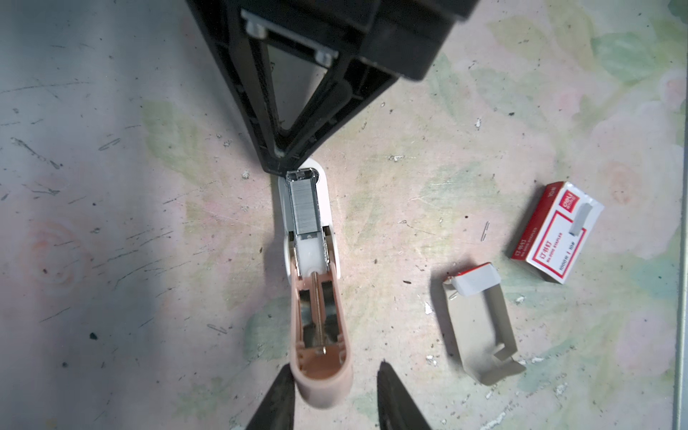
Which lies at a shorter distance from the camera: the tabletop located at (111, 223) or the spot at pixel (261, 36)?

The spot at pixel (261, 36)

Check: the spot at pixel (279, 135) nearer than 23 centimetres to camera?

Yes

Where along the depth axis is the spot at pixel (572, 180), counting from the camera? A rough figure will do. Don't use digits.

Sixteen centimetres

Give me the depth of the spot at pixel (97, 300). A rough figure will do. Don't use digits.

Fourteen centimetres

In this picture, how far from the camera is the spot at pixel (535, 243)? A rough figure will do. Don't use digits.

Fifteen centimetres

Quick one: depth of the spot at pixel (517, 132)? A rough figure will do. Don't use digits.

Sixteen centimetres

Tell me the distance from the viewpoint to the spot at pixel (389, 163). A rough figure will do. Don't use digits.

Fifteen centimetres

